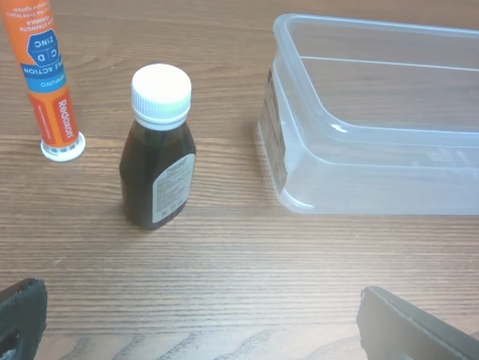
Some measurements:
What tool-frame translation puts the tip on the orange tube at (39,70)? Left: 9.9 cm, up: 4.7 cm, forward: 13.8 cm.
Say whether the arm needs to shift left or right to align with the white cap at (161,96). Left.
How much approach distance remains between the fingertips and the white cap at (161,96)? 8.5 cm.
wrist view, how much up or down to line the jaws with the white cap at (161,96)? Up: 4.1 cm.
